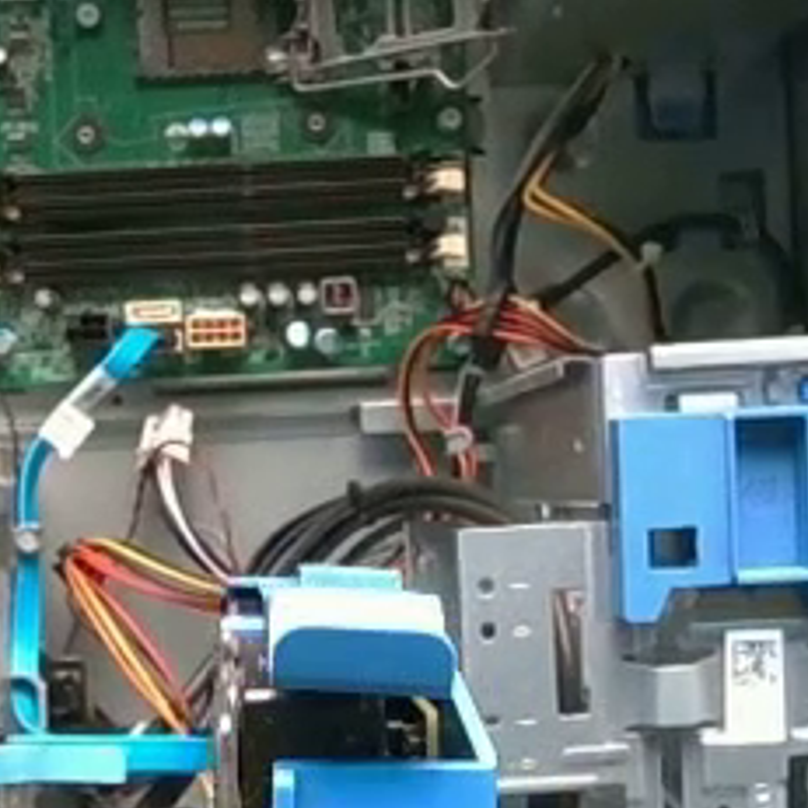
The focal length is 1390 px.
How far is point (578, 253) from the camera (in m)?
0.458
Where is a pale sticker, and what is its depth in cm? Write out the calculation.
Pixel: (750, 652)
Endpoints: (753, 631), (753, 743)
Size in pixels = 743 - 631 = 112 px
Physical size ~ 2.5 cm
Depth = focal length * physical size / size in pixels = 1390 * 2.5 / 112 = 31.0 cm
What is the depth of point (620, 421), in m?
0.299
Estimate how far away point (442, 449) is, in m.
0.450
